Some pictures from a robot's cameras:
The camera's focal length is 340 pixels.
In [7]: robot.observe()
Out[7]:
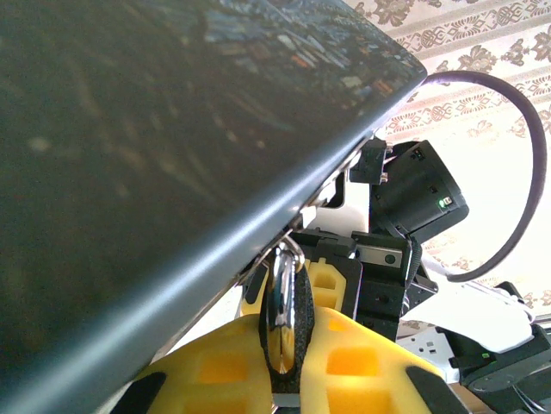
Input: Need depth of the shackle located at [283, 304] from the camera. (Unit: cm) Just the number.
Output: 7.6
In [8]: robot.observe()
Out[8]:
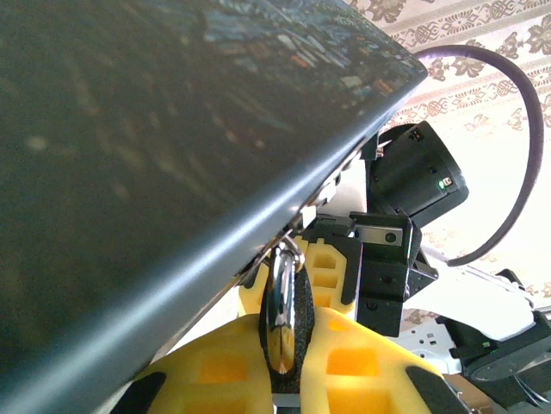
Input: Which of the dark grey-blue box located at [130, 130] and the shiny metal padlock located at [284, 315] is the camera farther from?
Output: shiny metal padlock
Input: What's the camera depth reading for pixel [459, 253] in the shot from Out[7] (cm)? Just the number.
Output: 77.1
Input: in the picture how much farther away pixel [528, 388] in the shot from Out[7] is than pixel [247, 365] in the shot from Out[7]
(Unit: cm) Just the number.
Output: 51.1
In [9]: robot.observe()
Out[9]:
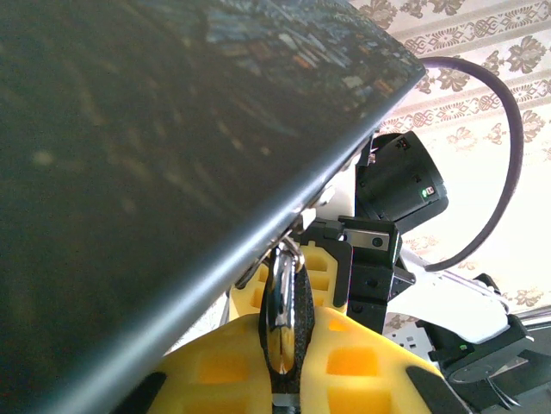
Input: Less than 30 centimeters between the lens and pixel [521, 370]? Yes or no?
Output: no
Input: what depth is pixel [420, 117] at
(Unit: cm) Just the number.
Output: 69.2
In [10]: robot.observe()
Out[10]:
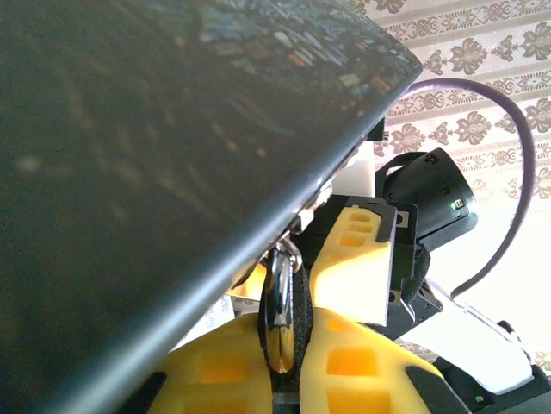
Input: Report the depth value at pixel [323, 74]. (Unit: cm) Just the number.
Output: 8.4
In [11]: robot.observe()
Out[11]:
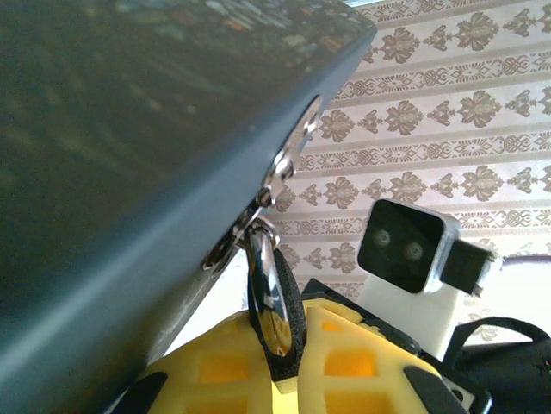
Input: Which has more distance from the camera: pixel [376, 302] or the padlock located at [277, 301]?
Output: pixel [376, 302]
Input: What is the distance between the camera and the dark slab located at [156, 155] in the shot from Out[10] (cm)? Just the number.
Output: 5.4
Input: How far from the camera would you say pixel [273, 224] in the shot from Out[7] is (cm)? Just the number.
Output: 6.2
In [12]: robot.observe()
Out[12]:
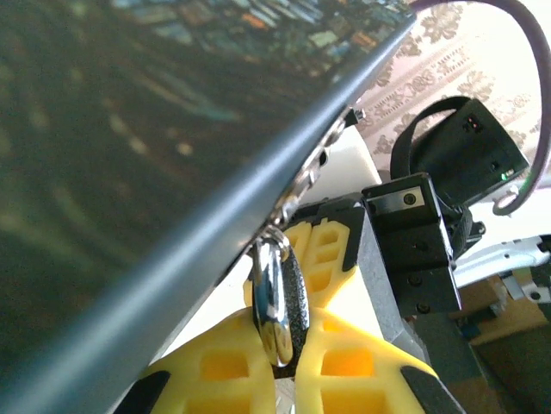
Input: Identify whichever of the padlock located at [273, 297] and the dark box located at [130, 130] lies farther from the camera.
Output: padlock
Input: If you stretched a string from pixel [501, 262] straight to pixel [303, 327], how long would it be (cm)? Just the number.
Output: 44.5
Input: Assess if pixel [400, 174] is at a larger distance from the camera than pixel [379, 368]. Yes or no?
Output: yes
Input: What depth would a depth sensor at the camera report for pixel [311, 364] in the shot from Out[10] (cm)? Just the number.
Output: 6.5
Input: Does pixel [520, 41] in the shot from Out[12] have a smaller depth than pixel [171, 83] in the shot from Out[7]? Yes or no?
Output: no
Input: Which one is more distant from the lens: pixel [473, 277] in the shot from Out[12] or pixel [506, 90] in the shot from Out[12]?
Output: pixel [506, 90] in the shot from Out[12]
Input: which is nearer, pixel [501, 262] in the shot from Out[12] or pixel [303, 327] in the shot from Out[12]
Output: pixel [303, 327] in the shot from Out[12]
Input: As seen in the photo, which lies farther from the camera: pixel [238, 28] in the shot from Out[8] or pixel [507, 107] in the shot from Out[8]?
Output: pixel [507, 107] in the shot from Out[8]
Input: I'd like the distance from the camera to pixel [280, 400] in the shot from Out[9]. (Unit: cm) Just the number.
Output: 6.9
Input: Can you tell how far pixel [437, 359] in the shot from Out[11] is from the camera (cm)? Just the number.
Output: 15.8
